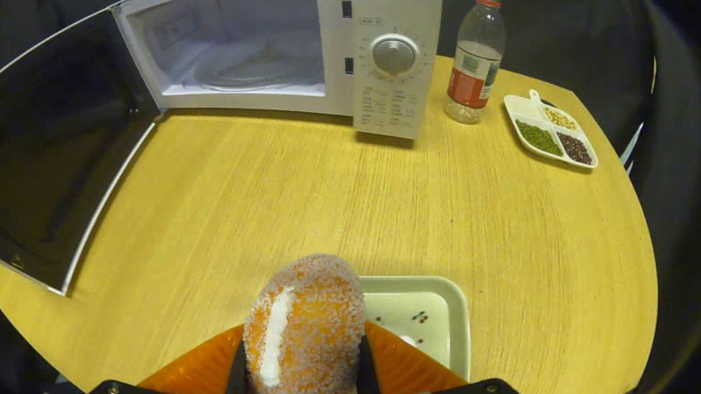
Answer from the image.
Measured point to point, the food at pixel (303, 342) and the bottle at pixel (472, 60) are 39 centimeters apart.
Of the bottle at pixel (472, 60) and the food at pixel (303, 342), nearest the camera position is the food.
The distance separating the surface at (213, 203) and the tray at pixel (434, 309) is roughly 25 centimeters.
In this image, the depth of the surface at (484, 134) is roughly 39 centimeters.
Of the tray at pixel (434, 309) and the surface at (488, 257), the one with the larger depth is the surface at (488, 257).
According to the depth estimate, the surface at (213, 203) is 29 centimeters from the camera.
